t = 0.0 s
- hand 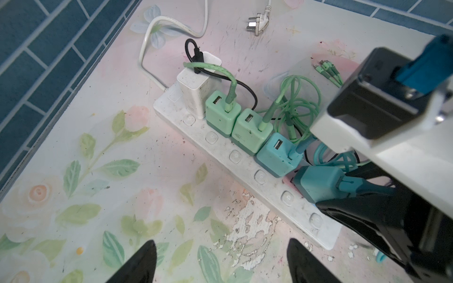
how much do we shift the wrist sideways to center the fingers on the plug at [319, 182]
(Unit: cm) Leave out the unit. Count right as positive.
10.2
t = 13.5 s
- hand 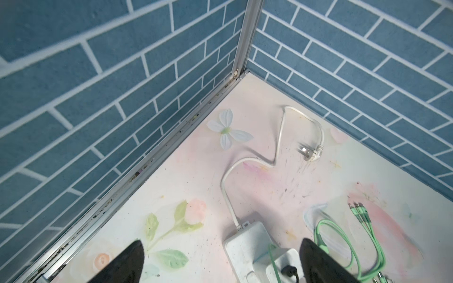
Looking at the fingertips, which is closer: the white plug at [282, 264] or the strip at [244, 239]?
white plug
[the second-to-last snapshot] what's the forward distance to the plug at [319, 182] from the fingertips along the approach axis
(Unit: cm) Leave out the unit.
7.0
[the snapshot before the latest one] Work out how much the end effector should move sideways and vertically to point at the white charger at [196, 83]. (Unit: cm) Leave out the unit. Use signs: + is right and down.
-2.7, -7.4
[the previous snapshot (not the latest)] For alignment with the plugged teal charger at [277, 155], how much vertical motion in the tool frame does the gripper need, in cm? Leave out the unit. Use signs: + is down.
-0.8
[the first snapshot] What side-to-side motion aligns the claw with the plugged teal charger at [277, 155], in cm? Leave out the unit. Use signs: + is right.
6.5
